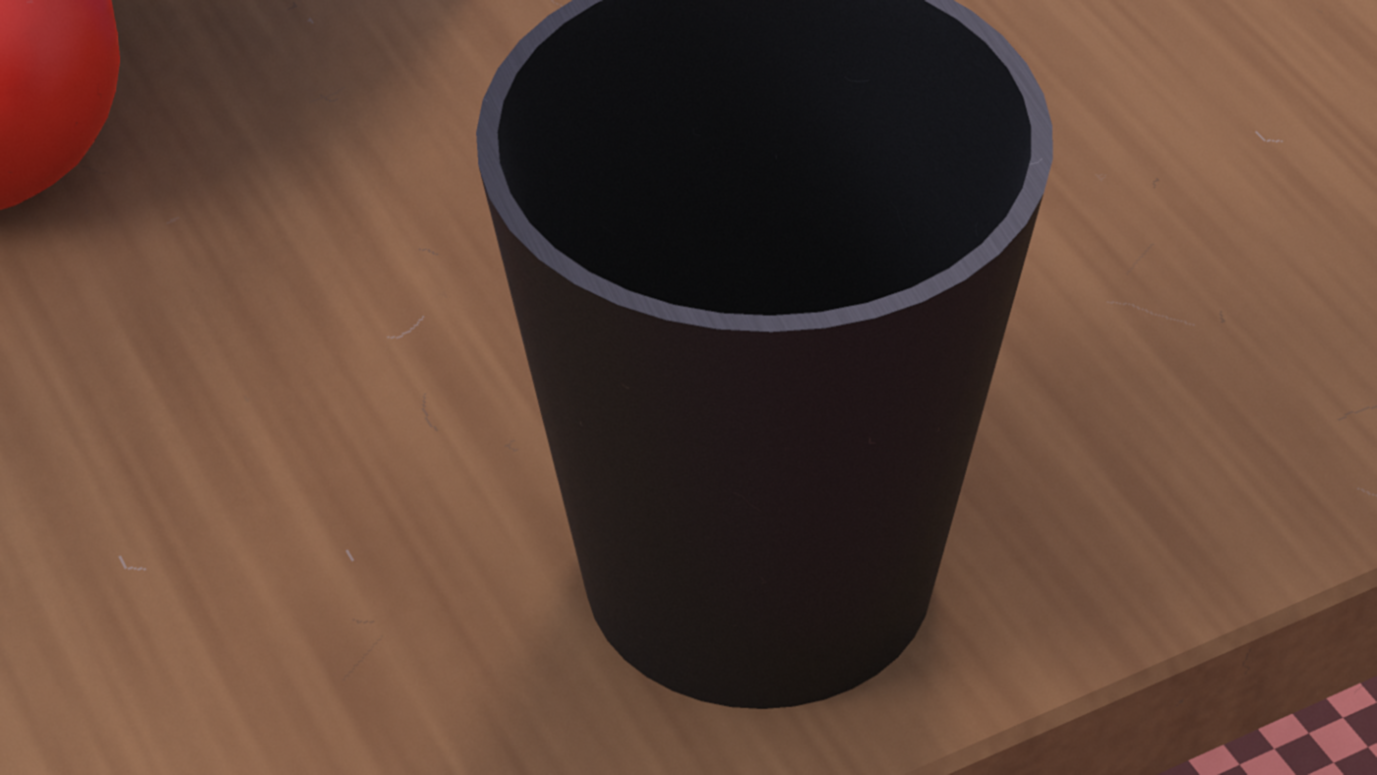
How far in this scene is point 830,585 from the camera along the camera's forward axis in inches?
17.62

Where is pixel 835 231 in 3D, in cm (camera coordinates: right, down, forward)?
(2.3, -2.5, 47.8)

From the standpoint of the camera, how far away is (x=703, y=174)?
47.3cm

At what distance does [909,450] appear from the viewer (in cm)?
42.8

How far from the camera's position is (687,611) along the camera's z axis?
17.88 inches

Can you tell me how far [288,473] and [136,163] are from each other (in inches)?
3.42

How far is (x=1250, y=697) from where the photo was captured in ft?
1.627

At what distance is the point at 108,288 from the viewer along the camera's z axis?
1.774 ft

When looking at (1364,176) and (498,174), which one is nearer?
(498,174)

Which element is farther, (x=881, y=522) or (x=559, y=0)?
(x=559, y=0)

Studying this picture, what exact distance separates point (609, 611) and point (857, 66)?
0.093 metres

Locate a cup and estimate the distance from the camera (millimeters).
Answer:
[762, 198], 477 millimeters

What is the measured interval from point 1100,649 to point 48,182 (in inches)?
8.13

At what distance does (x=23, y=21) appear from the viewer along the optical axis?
520 millimetres

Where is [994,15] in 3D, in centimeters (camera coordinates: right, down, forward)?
(6.0, -7.3, 59.3)

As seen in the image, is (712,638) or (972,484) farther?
(972,484)

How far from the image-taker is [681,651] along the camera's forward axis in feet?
1.524

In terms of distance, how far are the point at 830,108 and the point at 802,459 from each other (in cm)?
6.9
